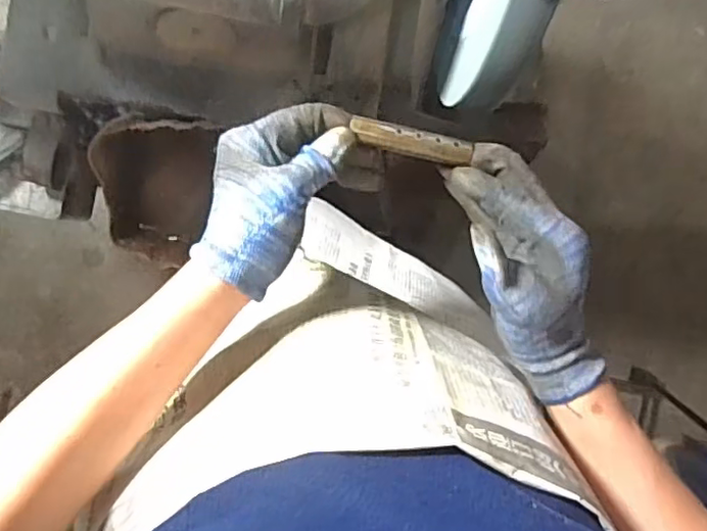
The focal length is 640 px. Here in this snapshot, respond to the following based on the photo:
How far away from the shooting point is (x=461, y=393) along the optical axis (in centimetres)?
35.6

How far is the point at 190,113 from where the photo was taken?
588 mm

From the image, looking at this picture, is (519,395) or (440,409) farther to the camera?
(519,395)

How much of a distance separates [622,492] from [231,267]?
0.26 metres

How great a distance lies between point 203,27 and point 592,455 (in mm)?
418

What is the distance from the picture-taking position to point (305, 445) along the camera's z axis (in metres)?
0.32

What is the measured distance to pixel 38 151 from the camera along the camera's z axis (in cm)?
60.3

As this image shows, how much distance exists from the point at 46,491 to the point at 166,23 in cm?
35.2

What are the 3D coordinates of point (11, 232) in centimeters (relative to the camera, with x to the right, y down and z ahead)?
(-71.5, -6.9, 133.5)

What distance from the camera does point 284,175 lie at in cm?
36.5

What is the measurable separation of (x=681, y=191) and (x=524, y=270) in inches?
48.67

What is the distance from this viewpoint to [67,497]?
1.131 feet

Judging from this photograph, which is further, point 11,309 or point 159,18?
point 11,309

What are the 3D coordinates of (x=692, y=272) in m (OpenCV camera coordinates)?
(0.753, 0.015, 1.419)

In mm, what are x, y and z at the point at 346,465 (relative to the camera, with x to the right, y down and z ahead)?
(-3, 93, 296)

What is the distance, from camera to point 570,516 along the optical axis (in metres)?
0.29

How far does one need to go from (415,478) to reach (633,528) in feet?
0.54

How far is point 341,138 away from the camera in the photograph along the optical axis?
38.4cm

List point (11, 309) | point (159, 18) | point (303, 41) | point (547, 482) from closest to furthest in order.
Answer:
point (547, 482)
point (159, 18)
point (303, 41)
point (11, 309)

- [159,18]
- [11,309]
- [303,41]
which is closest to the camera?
[159,18]

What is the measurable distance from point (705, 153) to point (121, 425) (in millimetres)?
1435

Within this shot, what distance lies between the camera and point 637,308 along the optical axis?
4.601ft

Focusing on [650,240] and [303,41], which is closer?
[303,41]
